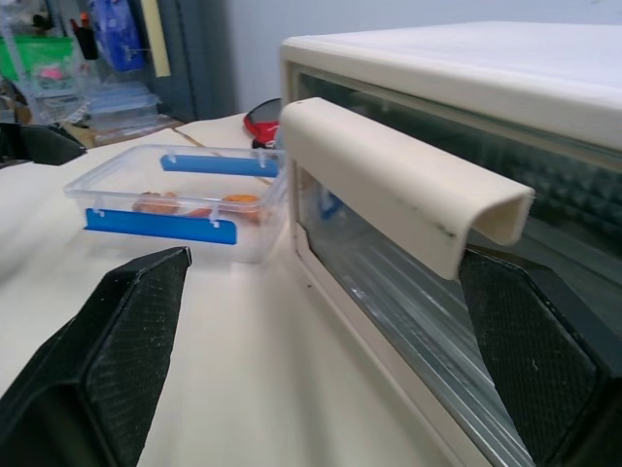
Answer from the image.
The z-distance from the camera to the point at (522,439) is 7.0 cm.
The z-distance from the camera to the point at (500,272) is 7.7 cm.
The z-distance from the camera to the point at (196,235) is 32.9 cm.
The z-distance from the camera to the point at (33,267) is 38.1 cm.
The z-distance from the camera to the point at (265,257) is 37.0 cm.
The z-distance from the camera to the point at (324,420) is 22.4 cm.
